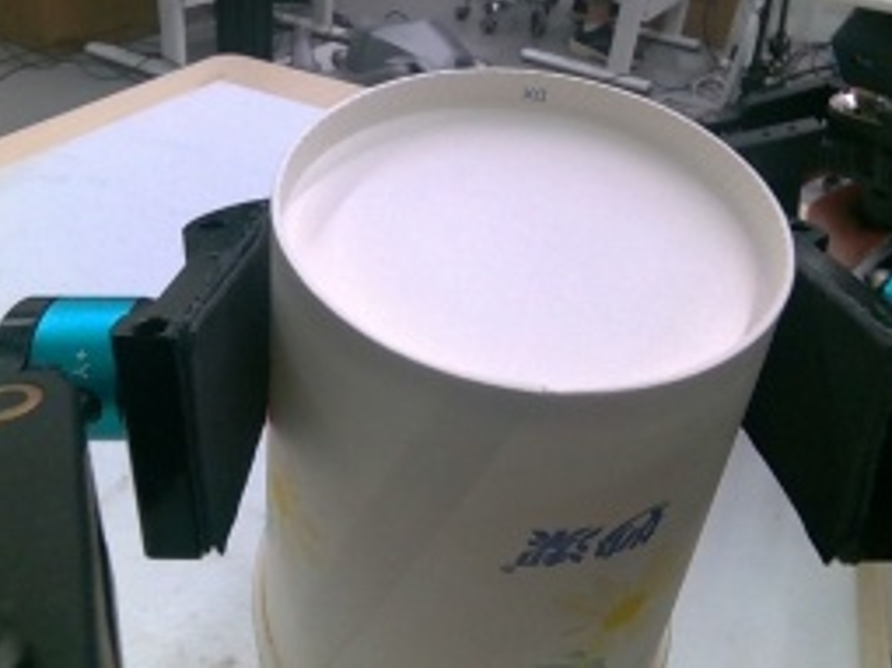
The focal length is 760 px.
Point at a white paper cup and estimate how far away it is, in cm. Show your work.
Location: (533, 257)
Endpoints: (273, 363), (749, 384)
Span in pixels = sqrt((749 - 273)**2 + (384 - 363)**2) = 476 px
Actual span ~ 5.1 cm
Depth = focal length * actual span / span in pixels = 760 * 5.1 / 476 = 8.1 cm
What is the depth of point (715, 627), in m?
0.259
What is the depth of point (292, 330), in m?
0.083
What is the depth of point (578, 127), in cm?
11.1
